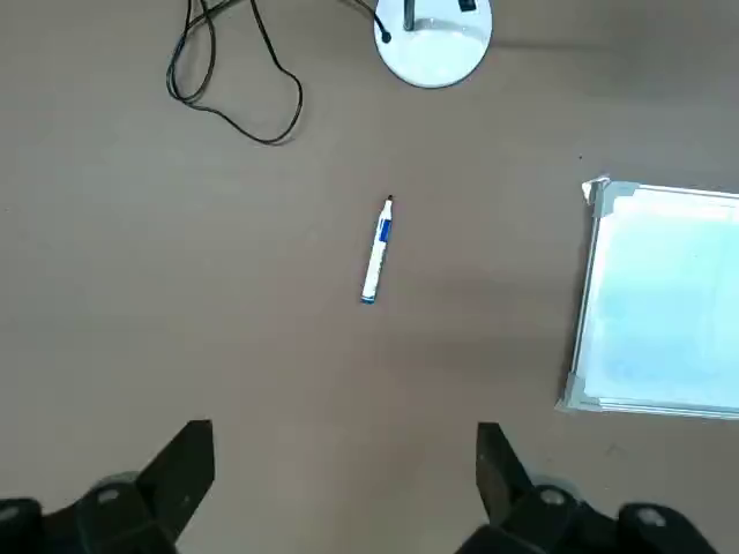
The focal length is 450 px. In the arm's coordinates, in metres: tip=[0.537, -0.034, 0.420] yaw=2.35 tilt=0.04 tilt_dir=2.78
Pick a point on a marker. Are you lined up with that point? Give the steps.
Marker: pixel (378, 251)
Where the gripper would land: (359, 287)
Error right in the picture ≈ 0.023 m
Error up in the picture ≈ 0.046 m
Picture right, in the arm's axes = (cos(yaw), sin(yaw)) = (cos(2.35), sin(2.35)) = (-0.703, 0.711)
Picture up, in the arm's axes = (-sin(yaw), cos(yaw)) = (-0.711, -0.703)
Move = error right × picture right + error up × picture up = 0.023 × (-0.703, 0.711) + 0.046 × (-0.711, -0.703) = (-0.049, -0.016) m
Goal = tip + move = (0.537, -0.034) + (-0.049, -0.016) = (0.488, -0.050) m
Length of the move = √((-0.049)² + (-0.016)²) = 0.052 m
Lined up (within 0.02 m)? 0.052 ≥ 0.02, so no
